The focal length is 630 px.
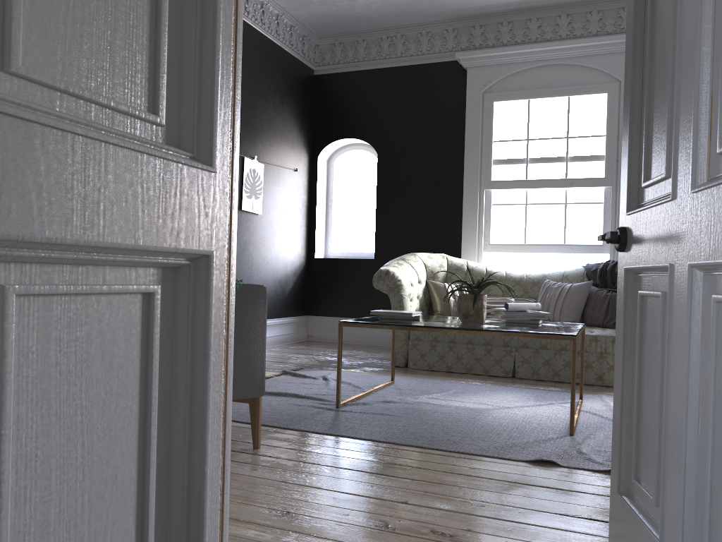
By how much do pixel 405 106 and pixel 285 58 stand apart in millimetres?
1551

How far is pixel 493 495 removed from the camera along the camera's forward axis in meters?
2.48

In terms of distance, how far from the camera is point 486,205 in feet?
23.8

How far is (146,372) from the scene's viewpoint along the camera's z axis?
1.14 meters

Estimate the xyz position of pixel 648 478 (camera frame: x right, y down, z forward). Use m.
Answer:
(0.79, 0.53, 1.71)

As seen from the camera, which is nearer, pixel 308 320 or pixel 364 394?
pixel 364 394

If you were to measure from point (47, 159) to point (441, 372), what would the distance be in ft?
16.6

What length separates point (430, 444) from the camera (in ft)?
10.5

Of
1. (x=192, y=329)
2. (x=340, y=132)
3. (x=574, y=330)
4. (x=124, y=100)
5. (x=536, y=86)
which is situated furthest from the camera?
(x=340, y=132)

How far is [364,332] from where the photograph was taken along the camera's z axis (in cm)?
786

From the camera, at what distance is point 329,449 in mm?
3056

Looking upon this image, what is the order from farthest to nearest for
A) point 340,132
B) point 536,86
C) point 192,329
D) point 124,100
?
point 340,132 > point 536,86 > point 192,329 > point 124,100

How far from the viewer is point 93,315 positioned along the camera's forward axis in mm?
1018

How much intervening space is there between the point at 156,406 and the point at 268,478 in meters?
1.57

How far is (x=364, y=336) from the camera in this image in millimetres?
7834

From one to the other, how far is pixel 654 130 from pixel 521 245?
5448 millimetres

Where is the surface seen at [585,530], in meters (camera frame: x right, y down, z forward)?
(0.77, 0.85, 2.16)

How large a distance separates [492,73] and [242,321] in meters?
5.35

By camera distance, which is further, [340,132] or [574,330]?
[340,132]

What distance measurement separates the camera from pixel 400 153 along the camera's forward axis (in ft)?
25.3

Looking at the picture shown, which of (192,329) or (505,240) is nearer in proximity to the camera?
(192,329)

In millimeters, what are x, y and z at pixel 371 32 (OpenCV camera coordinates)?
(135, -3097, 7730)

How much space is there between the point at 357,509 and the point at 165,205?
61.2 inches
